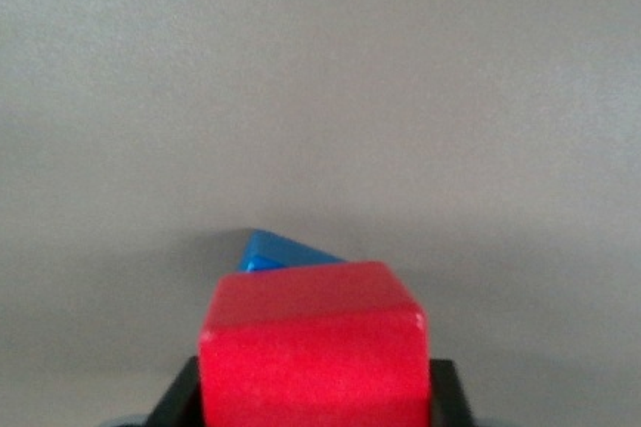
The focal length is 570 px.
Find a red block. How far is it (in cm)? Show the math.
Position in the image: (316, 356)
Edges: (203, 406), (428, 386)
Apparent size = √((428 − 203)² + (406 − 386)²) = 226 px
Real size ≈ 5.0 cm
Distance from the camera = focal length × real size / apparent size = 570 × 5.0 / 226 = 12.6 cm
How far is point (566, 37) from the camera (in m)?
0.225
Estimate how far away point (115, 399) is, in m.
0.214
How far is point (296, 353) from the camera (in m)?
0.124
